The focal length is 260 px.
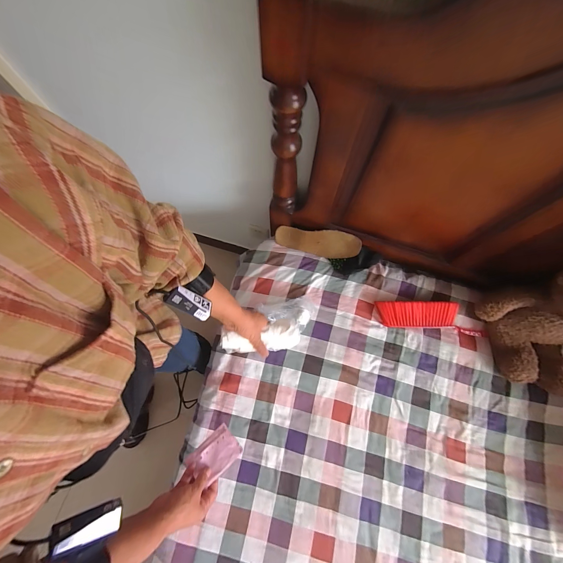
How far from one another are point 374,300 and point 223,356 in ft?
1.513

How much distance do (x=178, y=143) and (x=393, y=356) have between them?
0.875m

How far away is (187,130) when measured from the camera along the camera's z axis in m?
0.718

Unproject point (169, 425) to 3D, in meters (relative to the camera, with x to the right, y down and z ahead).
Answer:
(-0.485, 0.624, 1.110)

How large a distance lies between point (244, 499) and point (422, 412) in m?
0.499

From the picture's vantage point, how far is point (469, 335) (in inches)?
28.58

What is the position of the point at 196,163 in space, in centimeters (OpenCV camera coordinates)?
(-27.2, -37.7, 81.7)

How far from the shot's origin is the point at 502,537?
0.597m

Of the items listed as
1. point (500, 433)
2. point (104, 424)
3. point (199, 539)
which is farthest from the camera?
point (500, 433)

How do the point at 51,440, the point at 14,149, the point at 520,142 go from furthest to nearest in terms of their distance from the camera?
1. the point at 520,142
2. the point at 51,440
3. the point at 14,149

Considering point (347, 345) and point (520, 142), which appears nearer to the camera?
point (520, 142)

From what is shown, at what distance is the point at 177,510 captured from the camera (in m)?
0.386

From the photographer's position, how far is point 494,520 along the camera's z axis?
0.608 m

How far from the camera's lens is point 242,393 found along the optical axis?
0.686 meters

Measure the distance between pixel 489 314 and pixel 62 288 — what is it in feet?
2.764

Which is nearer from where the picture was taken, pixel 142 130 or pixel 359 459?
pixel 359 459

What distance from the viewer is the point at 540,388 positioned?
67.1 centimetres

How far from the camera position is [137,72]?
58.0cm

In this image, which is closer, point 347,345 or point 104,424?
point 104,424

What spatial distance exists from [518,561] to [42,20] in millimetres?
1527

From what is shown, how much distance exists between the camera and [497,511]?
0.617 m

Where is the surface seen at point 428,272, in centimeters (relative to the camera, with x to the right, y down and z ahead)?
(44.7, -2.9, 78.2)

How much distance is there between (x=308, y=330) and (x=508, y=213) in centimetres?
51.4
